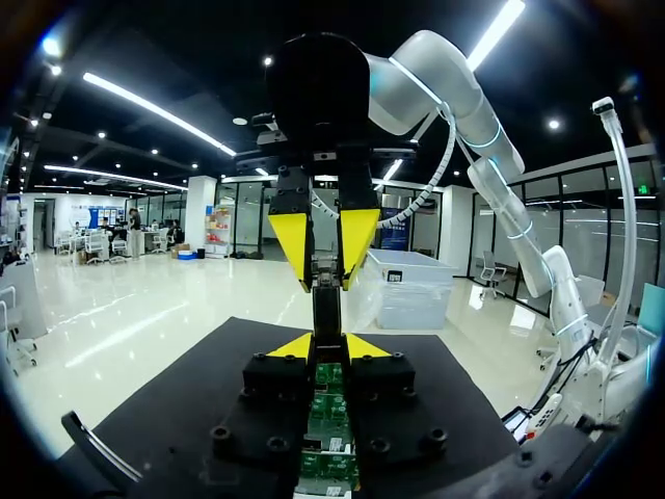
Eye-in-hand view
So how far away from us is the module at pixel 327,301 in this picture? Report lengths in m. Approx. 0.109 m.
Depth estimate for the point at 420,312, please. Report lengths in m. Approx. 2.228 m.
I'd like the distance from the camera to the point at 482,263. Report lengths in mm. Approx. 4557 mm.
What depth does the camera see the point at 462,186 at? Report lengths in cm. Approx. 493.3 cm.
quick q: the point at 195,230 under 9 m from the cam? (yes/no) Yes.
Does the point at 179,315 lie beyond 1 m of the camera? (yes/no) Yes.
